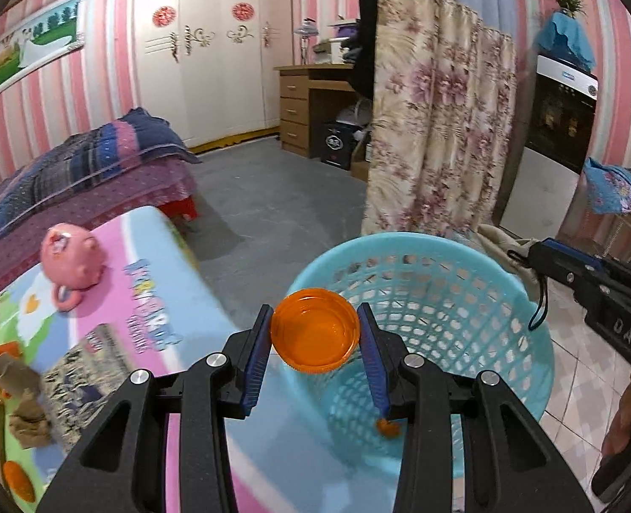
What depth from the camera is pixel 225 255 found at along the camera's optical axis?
105.1 cm

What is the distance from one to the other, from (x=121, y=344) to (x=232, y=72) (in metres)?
2.53

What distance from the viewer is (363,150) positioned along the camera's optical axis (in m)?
1.59

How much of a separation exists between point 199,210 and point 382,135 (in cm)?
109.5

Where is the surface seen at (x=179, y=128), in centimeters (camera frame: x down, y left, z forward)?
(-112.1, 120.3, 188.7)

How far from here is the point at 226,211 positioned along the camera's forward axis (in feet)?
4.32

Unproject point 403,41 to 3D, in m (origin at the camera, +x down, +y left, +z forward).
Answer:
(-0.491, -0.205, 0.424)

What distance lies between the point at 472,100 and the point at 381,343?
870mm

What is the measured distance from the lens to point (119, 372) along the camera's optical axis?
150mm

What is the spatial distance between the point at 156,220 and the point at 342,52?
1.92 meters

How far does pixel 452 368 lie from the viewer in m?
0.31

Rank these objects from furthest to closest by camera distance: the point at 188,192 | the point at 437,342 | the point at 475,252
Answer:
1. the point at 188,192
2. the point at 437,342
3. the point at 475,252

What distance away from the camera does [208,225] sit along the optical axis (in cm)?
122.1

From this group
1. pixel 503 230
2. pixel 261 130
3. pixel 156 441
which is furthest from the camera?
pixel 261 130

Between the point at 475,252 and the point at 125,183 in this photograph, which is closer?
the point at 475,252

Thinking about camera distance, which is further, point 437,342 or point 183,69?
point 183,69

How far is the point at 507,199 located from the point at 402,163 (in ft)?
3.14

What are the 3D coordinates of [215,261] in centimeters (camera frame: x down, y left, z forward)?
(2.3, 40.6, 101.4)

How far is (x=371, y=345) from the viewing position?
0.09m

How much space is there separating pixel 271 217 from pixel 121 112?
223.1cm

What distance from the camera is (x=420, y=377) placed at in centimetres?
6.6

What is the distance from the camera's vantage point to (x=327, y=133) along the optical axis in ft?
5.67

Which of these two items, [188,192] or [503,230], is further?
[503,230]
